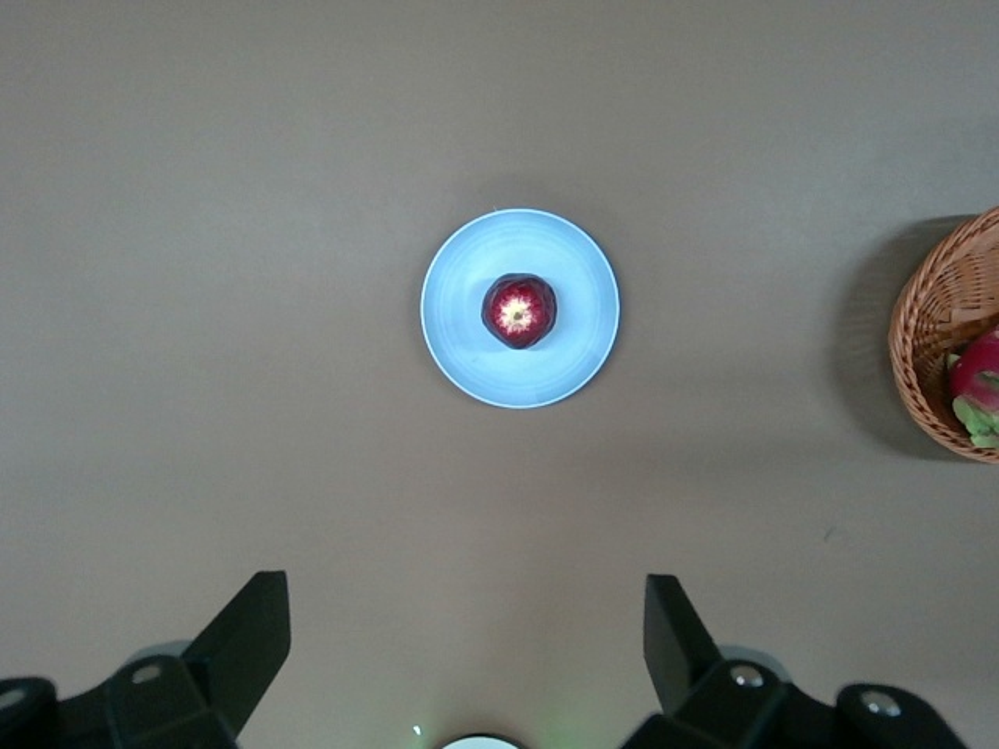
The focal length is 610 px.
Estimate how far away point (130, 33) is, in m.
0.61
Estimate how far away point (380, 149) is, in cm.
61.5
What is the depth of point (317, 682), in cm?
71.1
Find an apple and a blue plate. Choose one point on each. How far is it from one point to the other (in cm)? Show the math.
Apple: pixel (519, 305), depth ≈ 54.8 cm
Blue plate: pixel (519, 241), depth ≈ 61.4 cm
Offset across the image ≈ 7.3 cm
Depth offset = 61.4 − 54.8 = 6.6 cm
Distance = √(offset across the image² + depth offset²) = √(7.3² + 6.6²) = 9.8 cm
